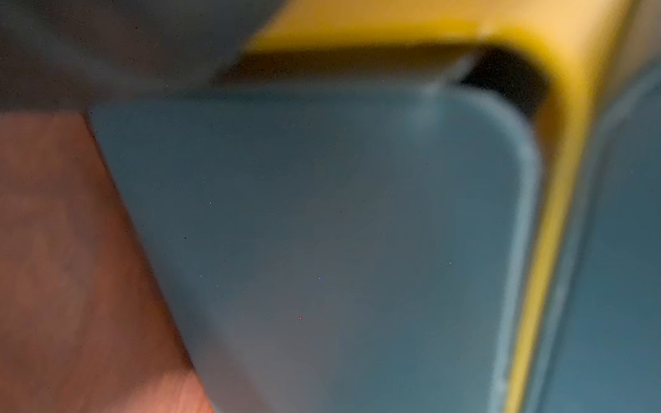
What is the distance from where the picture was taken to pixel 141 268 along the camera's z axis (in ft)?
0.295

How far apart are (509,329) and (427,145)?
25 millimetres

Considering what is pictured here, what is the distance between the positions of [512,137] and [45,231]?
0.075 m

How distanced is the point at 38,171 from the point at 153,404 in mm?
59

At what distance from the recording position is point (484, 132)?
0.156 ft

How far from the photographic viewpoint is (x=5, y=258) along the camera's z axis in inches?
2.60

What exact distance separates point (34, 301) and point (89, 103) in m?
0.035

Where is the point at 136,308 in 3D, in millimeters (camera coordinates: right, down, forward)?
(-44, 22, 90)

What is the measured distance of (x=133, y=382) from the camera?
0.297 feet

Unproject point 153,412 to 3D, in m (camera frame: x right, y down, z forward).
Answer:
(-0.044, 0.048, 0.097)

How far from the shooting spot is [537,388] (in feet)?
0.208

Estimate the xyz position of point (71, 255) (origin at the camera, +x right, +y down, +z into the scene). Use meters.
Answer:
(-0.049, 0.009, 0.075)

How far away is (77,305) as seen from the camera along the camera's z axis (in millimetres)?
77

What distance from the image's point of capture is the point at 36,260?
2.76 inches

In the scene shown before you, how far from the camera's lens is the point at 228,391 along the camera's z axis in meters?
0.102

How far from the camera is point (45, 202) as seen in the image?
0.071 metres
